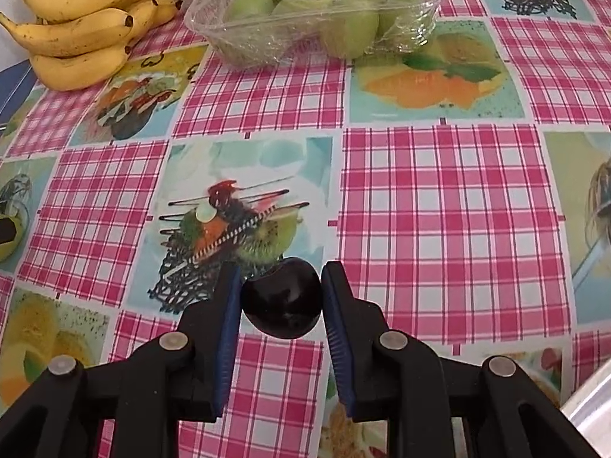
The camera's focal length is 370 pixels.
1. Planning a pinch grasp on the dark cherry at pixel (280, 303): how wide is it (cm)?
roughly 2.6 cm
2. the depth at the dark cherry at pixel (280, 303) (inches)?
roughly 4.3 in
